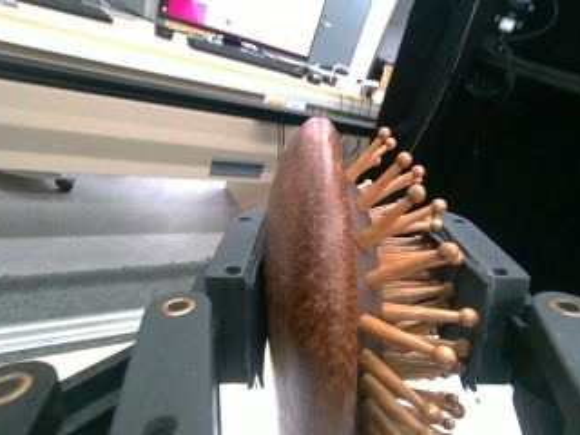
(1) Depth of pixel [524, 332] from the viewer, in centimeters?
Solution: 7.2 centimeters.
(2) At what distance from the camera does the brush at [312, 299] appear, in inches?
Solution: Estimated at 2.8 inches.
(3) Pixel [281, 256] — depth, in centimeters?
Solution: Estimated at 8.0 centimeters.
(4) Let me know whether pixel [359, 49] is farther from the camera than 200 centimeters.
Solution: Yes
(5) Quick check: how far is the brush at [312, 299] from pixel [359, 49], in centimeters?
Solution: About 451.4 centimeters, straight-line.
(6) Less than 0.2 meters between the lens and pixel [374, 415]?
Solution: Yes
